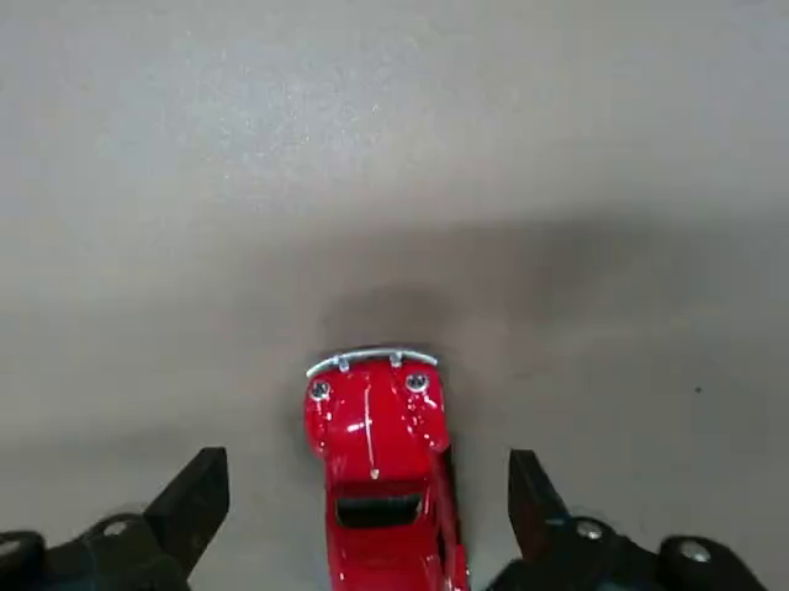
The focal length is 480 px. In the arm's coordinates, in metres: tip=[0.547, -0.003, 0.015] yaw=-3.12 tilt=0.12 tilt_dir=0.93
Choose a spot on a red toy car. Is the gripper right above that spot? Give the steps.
Red toy car: pixel (384, 473)
Going straight down, the gripper lands at: (371, 457)
Gap right in the image ≈ 0.006 m
Gap up in the image ≈ 0.002 m
Image right, in the arm's axes = (cos(yaw), sin(yaw)) = (cos(-3.12), sin(-3.12)) = (-1.000, -0.022)
Image up, in the arm's axes = (-sin(yaw), cos(yaw)) = (0.022, -1.000)
Move = gap right × image right + gap up × image up = 0.006 × (-1.000, -0.022) + 0.002 × (0.022, -1.000) = (-0.006, -0.002) m
Target = tip + move = (0.547, -0.003) + (-0.006, -0.002) = (0.541, -0.005) m
Length of the move = √((-0.006)² + (-0.002)²) = 0.006 m
Lined up (within 0.02 m)? 0.006 < 0.02, so yes
